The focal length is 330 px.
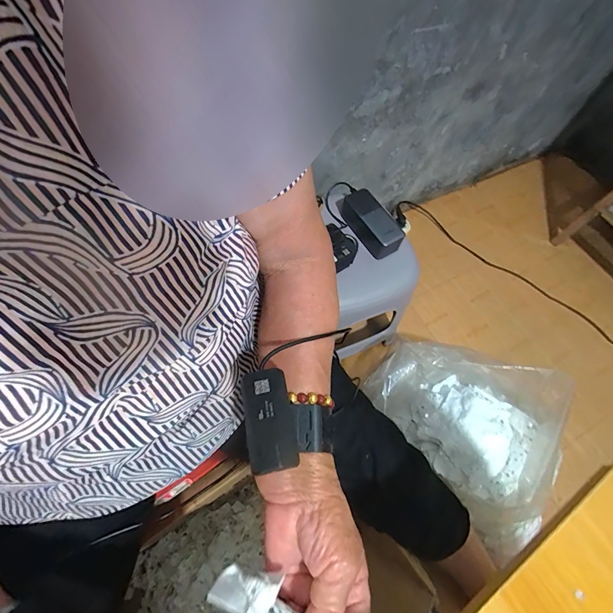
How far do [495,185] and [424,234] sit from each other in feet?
1.03

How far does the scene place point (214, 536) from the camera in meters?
0.60

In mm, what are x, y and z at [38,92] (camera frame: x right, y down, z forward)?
(-99, -79, 123)

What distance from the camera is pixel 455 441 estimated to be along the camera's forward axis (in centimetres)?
56.7

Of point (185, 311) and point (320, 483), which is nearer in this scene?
point (185, 311)

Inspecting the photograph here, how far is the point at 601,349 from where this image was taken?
0.86 metres

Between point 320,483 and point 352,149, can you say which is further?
point 352,149

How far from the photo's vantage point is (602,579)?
0.850 ft

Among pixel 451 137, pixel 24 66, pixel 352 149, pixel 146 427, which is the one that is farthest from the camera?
pixel 451 137

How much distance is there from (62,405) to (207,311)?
9.8 cm

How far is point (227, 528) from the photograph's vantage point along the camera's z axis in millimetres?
613

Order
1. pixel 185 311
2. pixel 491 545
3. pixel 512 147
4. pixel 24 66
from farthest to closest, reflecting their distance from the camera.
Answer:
pixel 512 147, pixel 491 545, pixel 185 311, pixel 24 66

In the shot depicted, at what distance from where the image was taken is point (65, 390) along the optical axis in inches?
7.53

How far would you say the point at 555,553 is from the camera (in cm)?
26.4

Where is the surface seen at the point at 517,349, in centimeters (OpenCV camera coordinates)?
(55.5, 11.3, 87.1)

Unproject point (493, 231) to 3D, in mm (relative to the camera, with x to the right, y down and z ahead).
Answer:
(583, -234, 1032)

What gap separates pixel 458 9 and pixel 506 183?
68.1cm

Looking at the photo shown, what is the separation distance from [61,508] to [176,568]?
1.349ft

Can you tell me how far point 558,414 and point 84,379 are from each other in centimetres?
75.3

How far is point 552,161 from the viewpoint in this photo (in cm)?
110.4

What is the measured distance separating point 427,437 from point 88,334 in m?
0.57

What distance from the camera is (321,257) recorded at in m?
0.31

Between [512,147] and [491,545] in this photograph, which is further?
[512,147]
